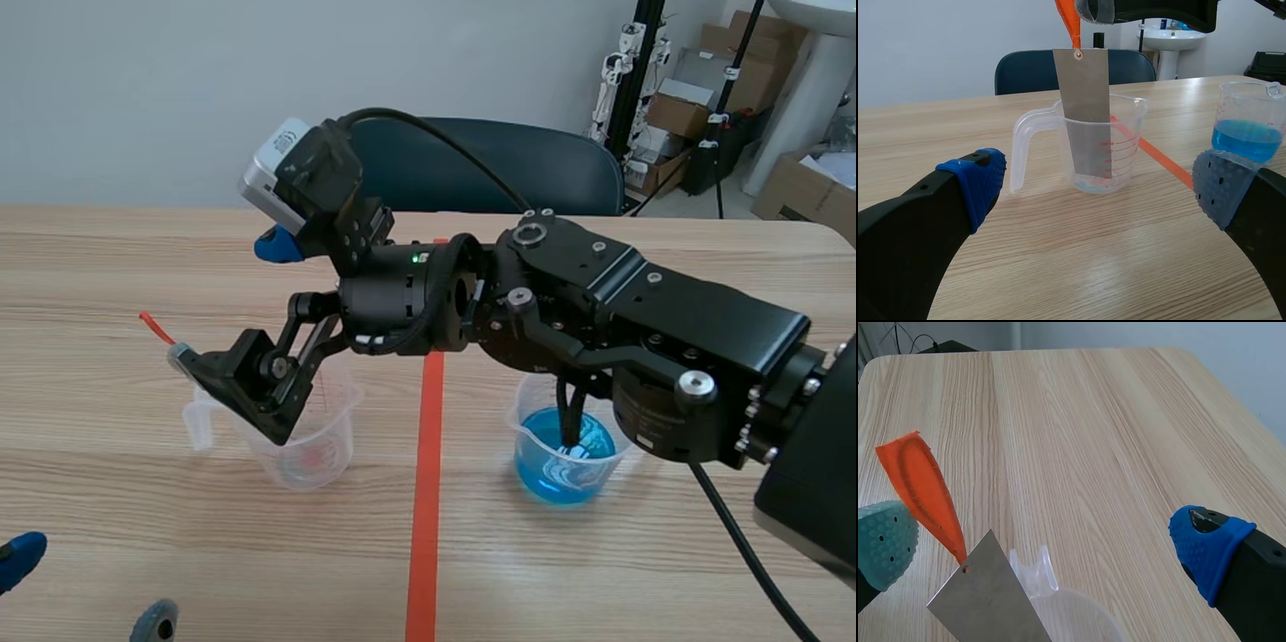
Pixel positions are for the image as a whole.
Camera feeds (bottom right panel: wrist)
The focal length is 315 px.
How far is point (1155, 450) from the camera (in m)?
0.419
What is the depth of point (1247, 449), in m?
0.435
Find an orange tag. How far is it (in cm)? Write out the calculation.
Location: (920, 490)
Edges: (910, 510), (948, 490)
Apparent size = sqrt((948 - 910)**2 + (510 - 490)**2) = 43 px
Real size ~ 1.3 cm
Depth = focal length * real size / apparent size = 315 * 1.3 / 43 = 9.5 cm
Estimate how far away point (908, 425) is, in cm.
42.4
